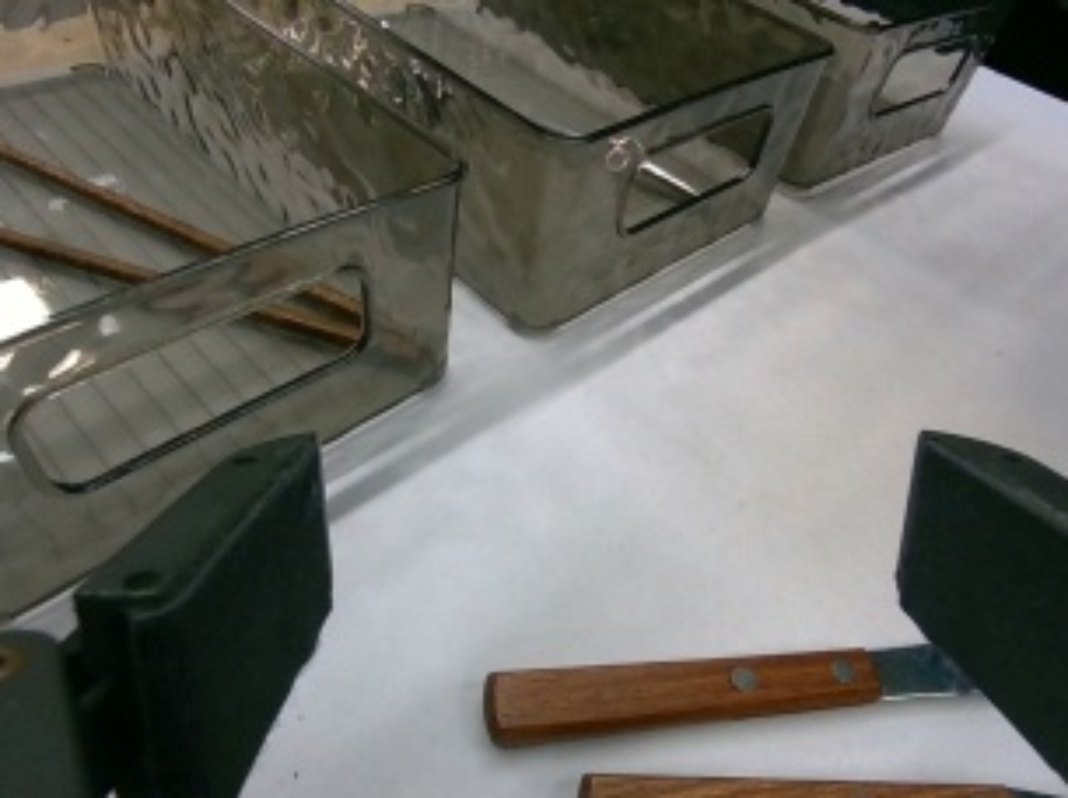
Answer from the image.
The width across the brown handle at pixel (548, 705) works out to 0.5 in.
At full length, the brown handle at pixel (548, 705) measures close to 3.8 in.
The distance from the camera to the brown handle at pixel (548, 705) comes out to 6.8 in.
